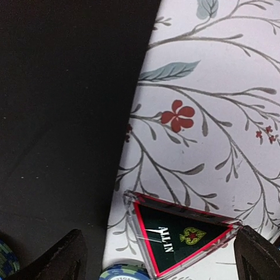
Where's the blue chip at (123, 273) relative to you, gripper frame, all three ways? Move 0.9in left, 1.4in down and 0.1in back.
